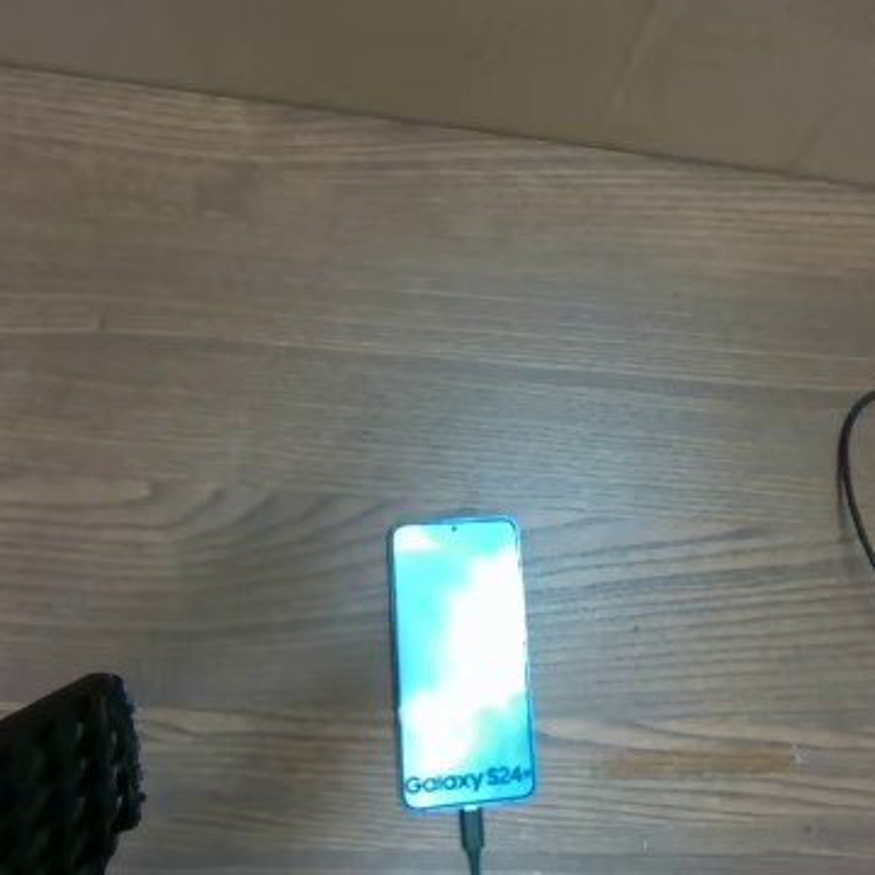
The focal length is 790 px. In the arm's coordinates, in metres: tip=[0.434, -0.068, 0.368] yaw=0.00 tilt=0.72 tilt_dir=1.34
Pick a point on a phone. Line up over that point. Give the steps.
Phone: pixel (455, 557)
Going straight down, the gripper lands at: (390, 648)
Offset right in the picture ≈ 0.035 m
Offset up in the picture ≈ 0.052 m
Picture right, in the arm's axes = (cos(yaw), sin(yaw)) = (cos(0.00), sin(0.00)) = (1.000, 0.000)
Picture up, in the arm's axes = (-sin(yaw), cos(yaw)) = (0.000, 1.000)
Move = offset right × picture right + offset up × picture up = 0.035 × (1.000, 0.000) + 0.052 × (0.000, 1.000) = (0.035, 0.052) m
New position = tip + move = (0.434, -0.068) + (0.035, 0.052) = (0.469, -0.016) m
Distance to move = √(0.035² + 0.052²) = 0.063 m
Lined up already (within 0.02 m)? 0.063 ≥ 0.02, so no
